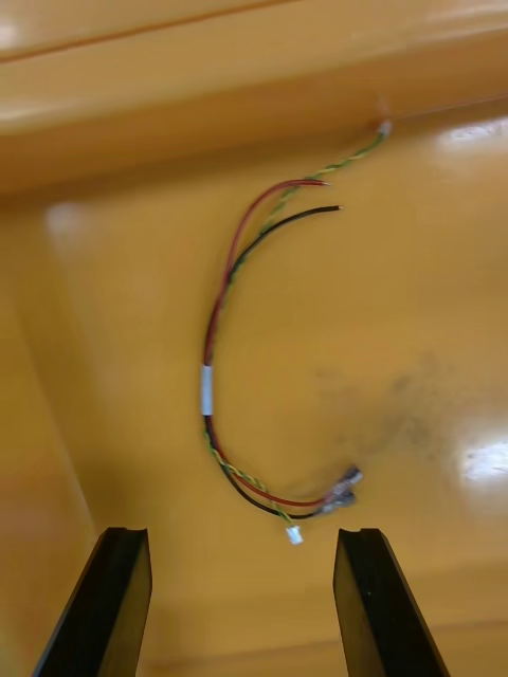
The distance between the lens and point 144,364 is 7 inches.
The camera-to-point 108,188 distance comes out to 6 inches.
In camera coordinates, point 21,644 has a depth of 6 inches.
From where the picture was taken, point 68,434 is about 8 inches away.
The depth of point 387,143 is 6 inches.
